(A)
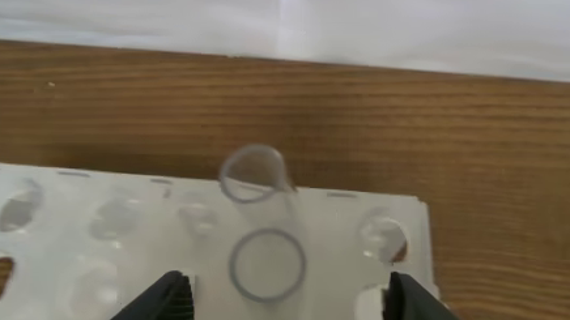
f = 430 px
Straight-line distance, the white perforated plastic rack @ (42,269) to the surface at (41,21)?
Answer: The 3D distance between the white perforated plastic rack @ (42,269) and the surface at (41,21) comes to 216 millimeters.
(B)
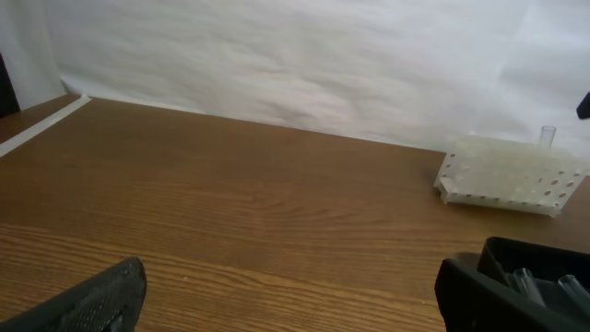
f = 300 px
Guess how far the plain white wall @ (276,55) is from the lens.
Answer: The plain white wall @ (276,55) lies at roughly 572 millimeters from the camera.
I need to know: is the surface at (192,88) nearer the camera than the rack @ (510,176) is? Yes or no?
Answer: no
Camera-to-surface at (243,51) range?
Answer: The surface at (243,51) sits 576 millimeters from the camera.
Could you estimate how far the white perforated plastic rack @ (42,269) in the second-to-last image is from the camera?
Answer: Measured from the camera, the white perforated plastic rack @ (42,269) in the second-to-last image is 131 millimeters away.
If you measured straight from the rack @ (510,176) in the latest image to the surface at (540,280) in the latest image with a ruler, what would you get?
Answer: The 3D distance between the rack @ (510,176) in the latest image and the surface at (540,280) in the latest image comes to 155 millimeters.
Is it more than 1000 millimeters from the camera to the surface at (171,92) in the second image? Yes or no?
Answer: no
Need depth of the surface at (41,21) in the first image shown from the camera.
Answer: The camera is separated from the surface at (41,21) in the first image shown by 284 millimeters.
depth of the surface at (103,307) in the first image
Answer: Measured from the camera, the surface at (103,307) in the first image is 128 millimeters away.
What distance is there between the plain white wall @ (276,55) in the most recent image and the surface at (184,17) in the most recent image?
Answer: Taking depth into account, the plain white wall @ (276,55) in the most recent image and the surface at (184,17) in the most recent image are 186 millimeters apart.
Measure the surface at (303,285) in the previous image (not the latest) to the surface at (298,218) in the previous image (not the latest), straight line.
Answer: The straight-line distance between the surface at (303,285) in the previous image (not the latest) and the surface at (298,218) in the previous image (not the latest) is 21 millimeters.
